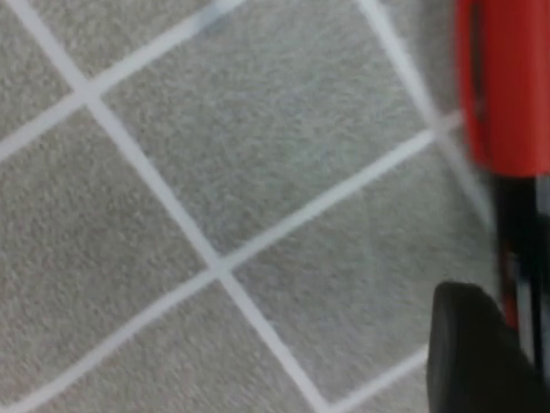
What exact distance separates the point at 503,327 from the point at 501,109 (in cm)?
3.9

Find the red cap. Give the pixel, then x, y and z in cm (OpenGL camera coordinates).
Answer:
[507,55], at (3.8, 2.5, -11.3)

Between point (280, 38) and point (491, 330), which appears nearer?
point (491, 330)

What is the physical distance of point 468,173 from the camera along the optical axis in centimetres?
12.9

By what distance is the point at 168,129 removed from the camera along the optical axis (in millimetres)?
120

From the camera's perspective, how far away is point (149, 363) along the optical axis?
0.132m

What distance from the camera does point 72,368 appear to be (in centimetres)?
13.0

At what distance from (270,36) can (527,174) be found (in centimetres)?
4.9

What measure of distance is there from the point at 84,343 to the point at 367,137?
0.063 metres

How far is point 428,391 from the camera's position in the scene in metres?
0.126

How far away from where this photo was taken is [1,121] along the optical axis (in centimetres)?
11.6

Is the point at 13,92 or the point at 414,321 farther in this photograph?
the point at 414,321

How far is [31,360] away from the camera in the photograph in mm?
129

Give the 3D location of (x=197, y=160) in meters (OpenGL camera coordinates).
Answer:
(-0.013, 0.008, -0.122)

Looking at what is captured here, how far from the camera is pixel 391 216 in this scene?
130 millimetres

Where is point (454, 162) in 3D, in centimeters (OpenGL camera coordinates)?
(3.3, 0.8, -12.8)
